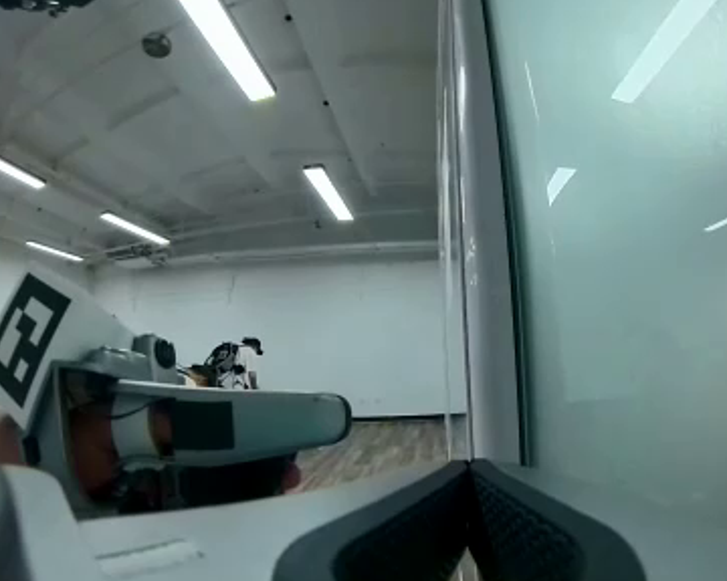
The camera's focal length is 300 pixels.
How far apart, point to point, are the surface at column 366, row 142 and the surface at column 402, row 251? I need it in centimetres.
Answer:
Approximately 160.1 centimetres.
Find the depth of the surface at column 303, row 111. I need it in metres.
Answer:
Approximately 3.160 metres.
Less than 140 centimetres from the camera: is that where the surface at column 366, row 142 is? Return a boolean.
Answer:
False
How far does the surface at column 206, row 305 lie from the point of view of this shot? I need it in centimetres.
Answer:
Approximately 482.2 centimetres.
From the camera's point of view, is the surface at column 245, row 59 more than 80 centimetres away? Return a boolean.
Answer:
True
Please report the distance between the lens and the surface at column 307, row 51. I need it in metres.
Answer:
Approximately 2.452 metres.
